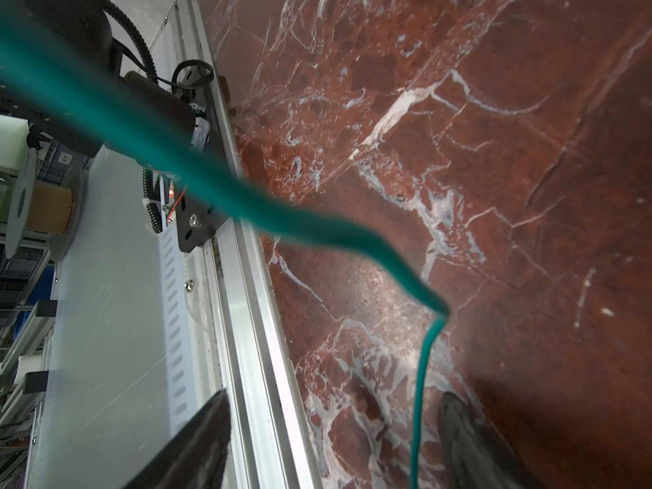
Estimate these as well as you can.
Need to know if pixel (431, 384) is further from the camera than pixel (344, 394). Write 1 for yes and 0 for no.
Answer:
0
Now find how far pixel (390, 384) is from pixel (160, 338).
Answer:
8.6 in
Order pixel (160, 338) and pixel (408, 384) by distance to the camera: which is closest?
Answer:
pixel (408, 384)
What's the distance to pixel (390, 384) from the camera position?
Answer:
4.7 in
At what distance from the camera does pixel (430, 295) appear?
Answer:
4.5 in
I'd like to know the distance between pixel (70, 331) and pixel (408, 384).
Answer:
20.7 in
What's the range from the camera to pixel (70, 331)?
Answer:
16.6 in
